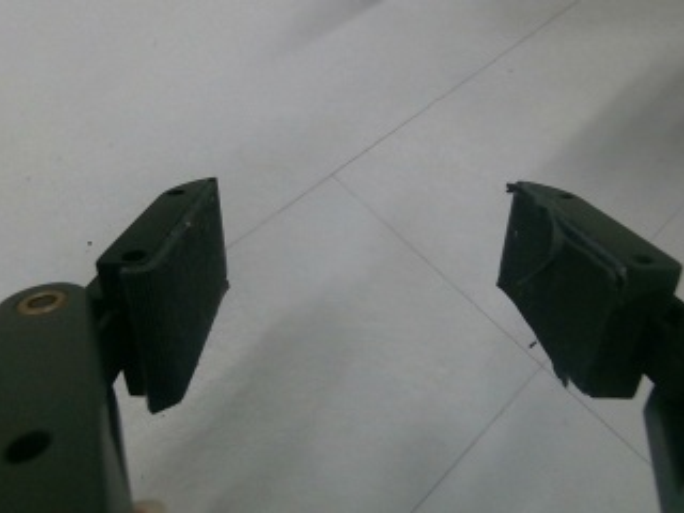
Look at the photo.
### Is the point at (360, 315) in excess of 9 inches from the lens?
No

### Farther one, the point at (458, 249) or the point at (405, 383)?
The point at (458, 249)

### distance camera the point at (586, 189)
A rough figure will do. Write numbers in words.
Seven inches

### distance camera the point at (328, 88)
A rough figure will do. Write numbers in words.
Seven inches

### Which one is deeper in the image, the point at (321, 225) or the point at (120, 364)?
The point at (321, 225)

### In three-dimensional space, how far apart are the point at (405, 383) and the point at (120, 364)? A rough figure will do. Write numbers in words.
Three inches

